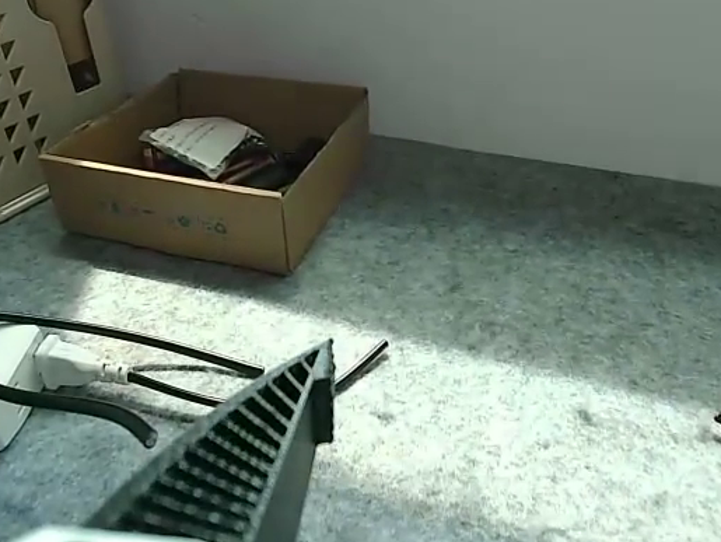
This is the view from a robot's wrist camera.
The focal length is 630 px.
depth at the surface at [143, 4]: 49.6 cm
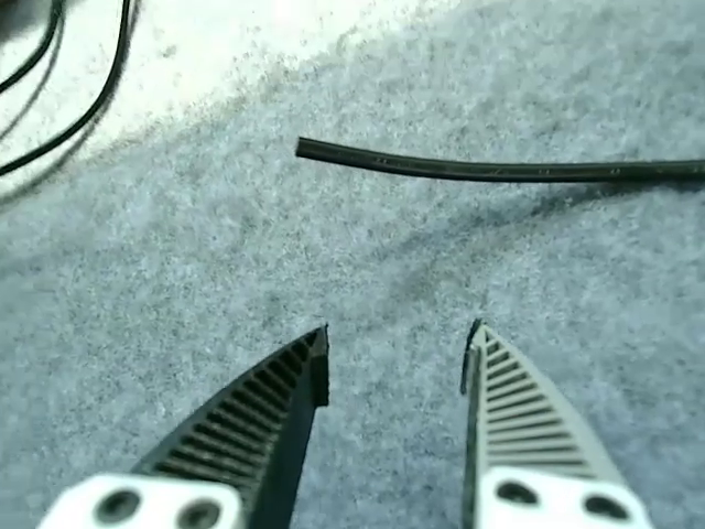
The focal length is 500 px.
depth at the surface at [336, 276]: 16.0 cm
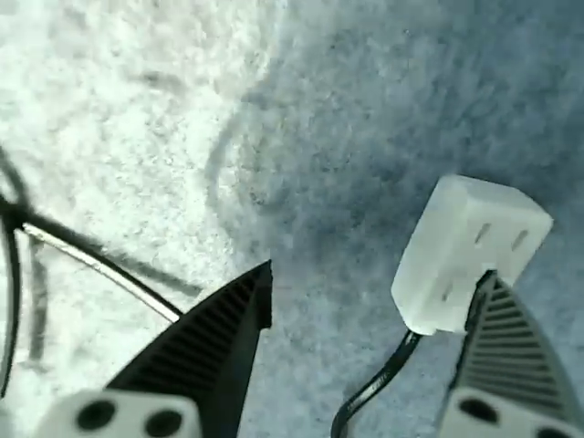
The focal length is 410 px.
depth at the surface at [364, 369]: 16.8 cm
